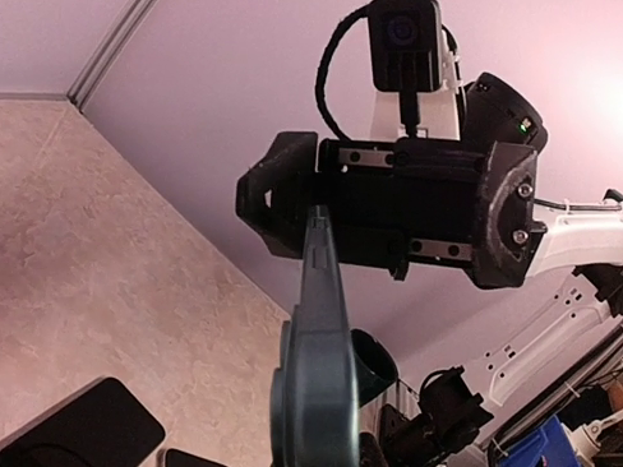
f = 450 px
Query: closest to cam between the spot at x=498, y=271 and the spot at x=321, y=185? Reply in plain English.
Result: From the camera's viewpoint, the closer of the spot at x=498, y=271 and the spot at x=321, y=185 is the spot at x=498, y=271.
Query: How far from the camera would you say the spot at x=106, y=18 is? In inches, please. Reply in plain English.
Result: Along the camera's viewing axis, the spot at x=106, y=18 is 25.7 inches out.
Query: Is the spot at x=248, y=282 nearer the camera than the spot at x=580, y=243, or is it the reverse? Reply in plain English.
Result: When the spot at x=248, y=282 and the spot at x=580, y=243 are compared by distance to the camera, the closer is the spot at x=580, y=243.
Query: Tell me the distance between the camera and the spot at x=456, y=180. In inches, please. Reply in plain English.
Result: From the lens, the spot at x=456, y=180 is about 8.4 inches away.
